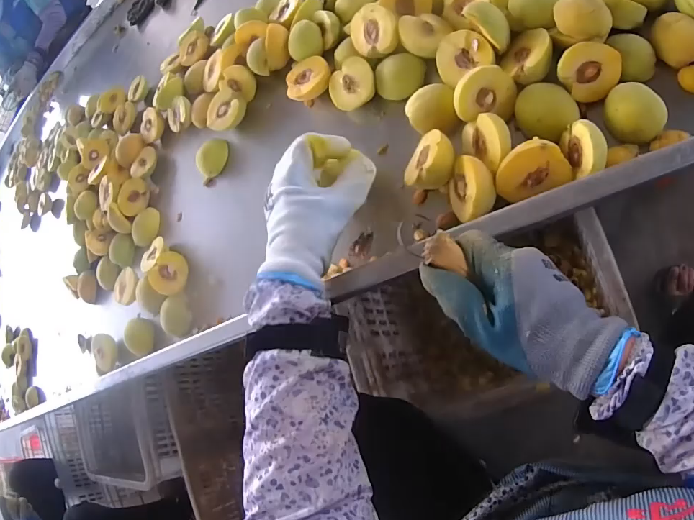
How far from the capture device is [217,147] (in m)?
0.571

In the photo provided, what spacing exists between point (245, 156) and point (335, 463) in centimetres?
40.3

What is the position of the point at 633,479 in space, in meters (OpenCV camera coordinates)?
(0.227, 0.185, 0.276)

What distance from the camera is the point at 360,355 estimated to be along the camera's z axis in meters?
0.581

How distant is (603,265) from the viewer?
450 mm

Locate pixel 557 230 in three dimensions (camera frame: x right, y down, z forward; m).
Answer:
(0.313, -0.046, 0.609)

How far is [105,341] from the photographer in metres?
0.650

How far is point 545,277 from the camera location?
274mm

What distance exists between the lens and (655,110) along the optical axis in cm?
30.5

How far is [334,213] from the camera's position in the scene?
0.371 meters

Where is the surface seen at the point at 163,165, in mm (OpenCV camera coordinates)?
(-305, -151, 669)

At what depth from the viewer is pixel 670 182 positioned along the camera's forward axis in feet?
1.866

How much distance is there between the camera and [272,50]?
513 mm

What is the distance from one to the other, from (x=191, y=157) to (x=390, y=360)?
42.3 cm
